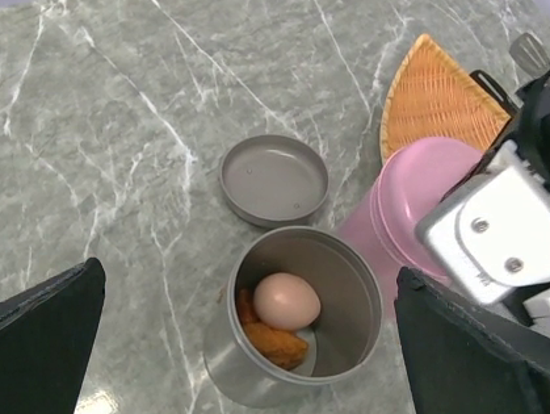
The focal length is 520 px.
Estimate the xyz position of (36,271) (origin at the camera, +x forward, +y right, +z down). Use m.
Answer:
(0.453, -0.213, 0.057)

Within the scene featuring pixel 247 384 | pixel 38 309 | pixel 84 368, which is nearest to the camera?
pixel 38 309

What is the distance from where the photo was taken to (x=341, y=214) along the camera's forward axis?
554mm

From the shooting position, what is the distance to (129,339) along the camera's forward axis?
0.446 meters

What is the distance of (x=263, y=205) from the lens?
0.525m

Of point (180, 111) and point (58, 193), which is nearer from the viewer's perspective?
point (58, 193)

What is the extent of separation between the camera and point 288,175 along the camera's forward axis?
550 mm

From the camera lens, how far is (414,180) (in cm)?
37.7

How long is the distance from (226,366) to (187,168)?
0.222m

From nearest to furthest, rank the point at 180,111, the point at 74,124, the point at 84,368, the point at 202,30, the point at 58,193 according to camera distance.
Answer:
the point at 84,368, the point at 58,193, the point at 74,124, the point at 180,111, the point at 202,30

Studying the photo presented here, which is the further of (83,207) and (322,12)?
(322,12)

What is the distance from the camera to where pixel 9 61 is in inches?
21.37

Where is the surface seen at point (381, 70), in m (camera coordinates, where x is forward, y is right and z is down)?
(0.667, 0.137, -0.176)

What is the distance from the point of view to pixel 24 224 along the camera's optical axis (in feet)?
1.539

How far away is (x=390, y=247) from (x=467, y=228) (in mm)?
192

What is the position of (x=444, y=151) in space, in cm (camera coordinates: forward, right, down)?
(39.3, 12.9, -4.2)

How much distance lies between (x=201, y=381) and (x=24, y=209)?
22.9 cm

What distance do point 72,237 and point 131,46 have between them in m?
0.242

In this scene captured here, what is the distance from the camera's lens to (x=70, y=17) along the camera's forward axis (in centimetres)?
58.7

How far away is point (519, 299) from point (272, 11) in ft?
1.840

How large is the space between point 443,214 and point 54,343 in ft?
0.493

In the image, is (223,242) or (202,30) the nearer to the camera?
(223,242)

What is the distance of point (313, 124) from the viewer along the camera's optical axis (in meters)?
0.601
